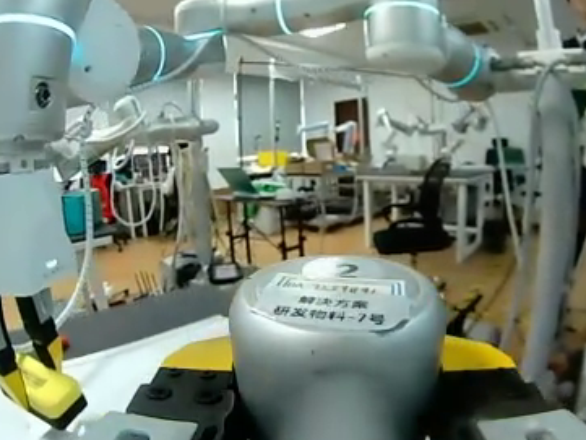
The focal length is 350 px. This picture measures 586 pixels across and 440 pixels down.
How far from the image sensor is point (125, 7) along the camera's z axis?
2761 mm

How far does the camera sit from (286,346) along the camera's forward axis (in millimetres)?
65

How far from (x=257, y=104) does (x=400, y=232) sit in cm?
361.0

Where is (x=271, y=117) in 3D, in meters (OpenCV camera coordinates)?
(-0.333, -1.489, 4.899)

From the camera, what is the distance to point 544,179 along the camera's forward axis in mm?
701

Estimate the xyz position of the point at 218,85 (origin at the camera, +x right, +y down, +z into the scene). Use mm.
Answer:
(-1179, -1997, 4844)

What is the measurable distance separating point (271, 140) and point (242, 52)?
1374 mm

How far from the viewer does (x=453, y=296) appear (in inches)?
80.63

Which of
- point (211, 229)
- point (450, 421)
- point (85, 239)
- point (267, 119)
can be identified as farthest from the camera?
point (267, 119)

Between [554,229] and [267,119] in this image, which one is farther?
[267,119]

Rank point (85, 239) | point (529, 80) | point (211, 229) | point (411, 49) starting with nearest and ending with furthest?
point (411, 49)
point (529, 80)
point (85, 239)
point (211, 229)

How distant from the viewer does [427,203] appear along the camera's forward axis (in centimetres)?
219.8

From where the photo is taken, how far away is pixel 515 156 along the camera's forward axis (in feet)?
12.948

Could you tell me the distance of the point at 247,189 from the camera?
240.9 cm

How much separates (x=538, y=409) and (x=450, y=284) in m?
2.457

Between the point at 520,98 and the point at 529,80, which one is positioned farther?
the point at 520,98

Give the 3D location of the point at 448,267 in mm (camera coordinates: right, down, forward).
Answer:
(1243, 401, 2562)

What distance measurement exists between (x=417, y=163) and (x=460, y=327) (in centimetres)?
333.3

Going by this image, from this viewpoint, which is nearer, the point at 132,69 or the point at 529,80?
the point at 132,69

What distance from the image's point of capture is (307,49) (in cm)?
429.9

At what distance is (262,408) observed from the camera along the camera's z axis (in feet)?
0.235

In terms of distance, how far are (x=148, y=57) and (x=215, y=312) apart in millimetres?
403

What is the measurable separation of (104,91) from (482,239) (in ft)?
11.771
